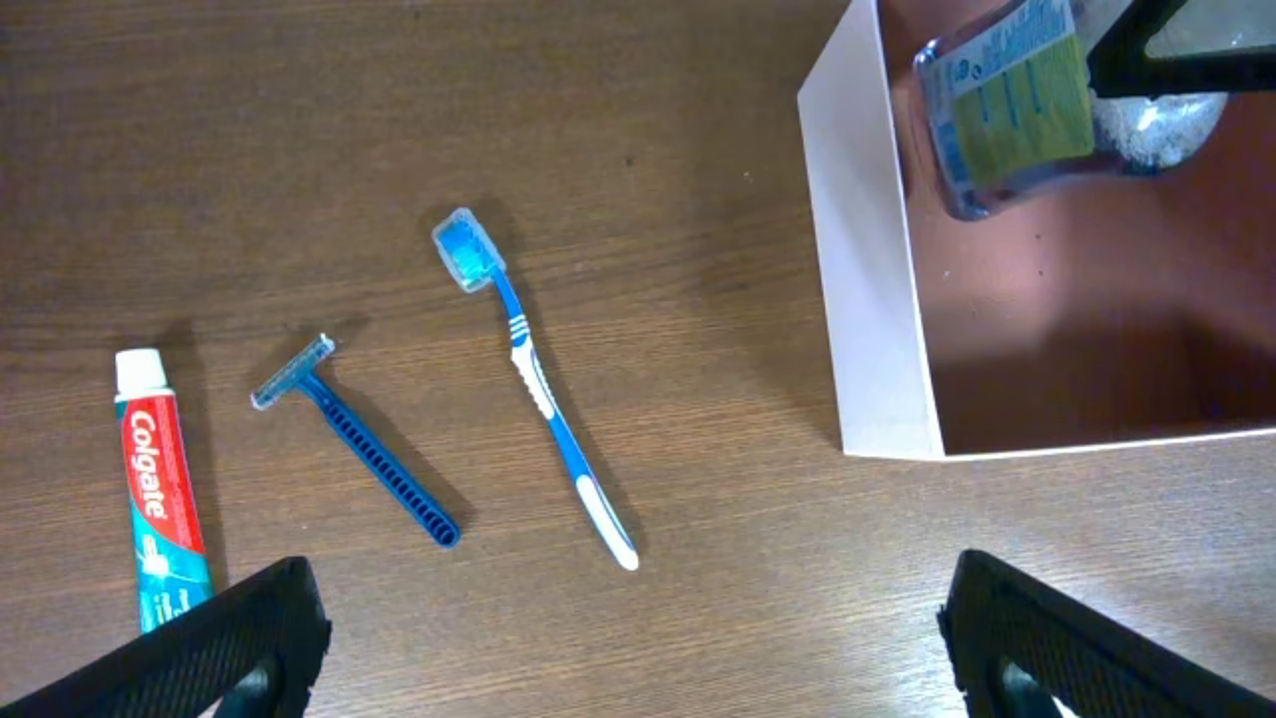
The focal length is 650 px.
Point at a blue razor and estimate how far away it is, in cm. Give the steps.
Location: (359, 439)
Opposite edges: (286, 366), (445, 546)
Apparent span = √((445 - 286)² + (546 - 366)²) = 240 px
Physical span ≈ 11.2 cm
Depth = focal length · physical span / apparent span = 650 · 11.2 / 240 = 30.3 cm
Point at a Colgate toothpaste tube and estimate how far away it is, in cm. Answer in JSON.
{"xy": [162, 489], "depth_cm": 28.4}
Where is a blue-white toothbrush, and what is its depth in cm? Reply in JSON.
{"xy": [533, 389], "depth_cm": 30.7}
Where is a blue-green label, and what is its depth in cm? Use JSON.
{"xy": [1017, 100], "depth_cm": 22.8}
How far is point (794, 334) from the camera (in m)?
0.327
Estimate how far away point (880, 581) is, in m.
0.313
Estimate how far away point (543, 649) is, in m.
0.301
